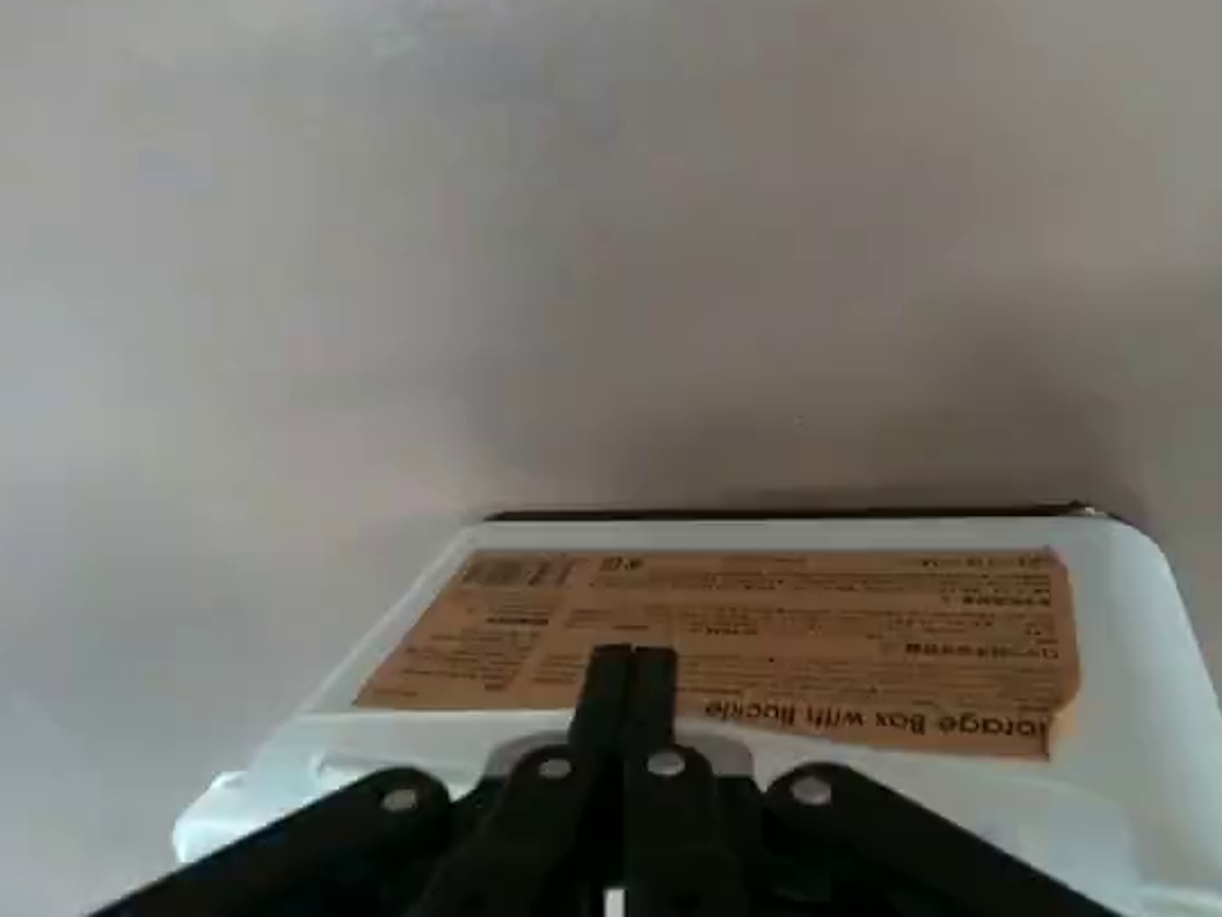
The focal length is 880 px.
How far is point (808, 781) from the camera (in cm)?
10.2
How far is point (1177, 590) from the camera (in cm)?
19.9
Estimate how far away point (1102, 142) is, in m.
0.17
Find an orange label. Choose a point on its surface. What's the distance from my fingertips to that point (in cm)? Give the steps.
Where the fingertips would meet: at (639, 683), depth ≈ 15.6 cm
Orange label: at (936, 649), depth ≈ 17.9 cm
Ahead = object depth − fingertip depth = 17.9 − 15.6 = 2.3 cm
Right of the fingertips ≈ 5.9 cm
Down from the fingertips ≈ 0.1 cm
Straight-line distance = √(ahead² + right² + down²) = √(2.3² + 5.9² + 0.1²) = 6.3 cm
